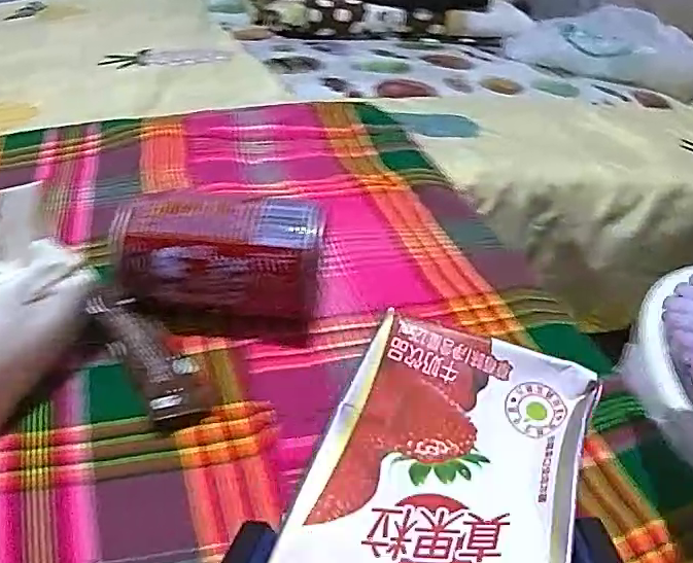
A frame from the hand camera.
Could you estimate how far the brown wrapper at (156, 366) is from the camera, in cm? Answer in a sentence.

The camera sees the brown wrapper at (156, 366) at a depth of 23.6 cm.

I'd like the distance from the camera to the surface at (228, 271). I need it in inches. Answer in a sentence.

Relative to the camera, the surface at (228, 271) sits at a depth of 9.8 in.

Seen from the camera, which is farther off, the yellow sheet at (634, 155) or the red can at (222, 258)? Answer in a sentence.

Measured from the camera, the farther of the yellow sheet at (634, 155) and the red can at (222, 258) is the yellow sheet.

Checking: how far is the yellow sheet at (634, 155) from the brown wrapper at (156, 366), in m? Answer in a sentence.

The yellow sheet at (634, 155) and the brown wrapper at (156, 366) are 0.693 m apart.

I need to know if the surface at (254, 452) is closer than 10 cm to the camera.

no

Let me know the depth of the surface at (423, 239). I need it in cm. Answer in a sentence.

The camera sees the surface at (423, 239) at a depth of 34.7 cm.

